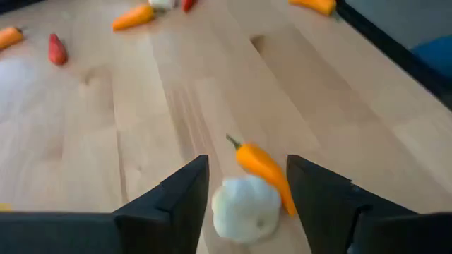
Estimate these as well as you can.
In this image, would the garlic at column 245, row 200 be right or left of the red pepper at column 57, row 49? Right.
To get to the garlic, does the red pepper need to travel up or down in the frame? Down.
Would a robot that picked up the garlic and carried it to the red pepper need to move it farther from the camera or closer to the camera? Farther.
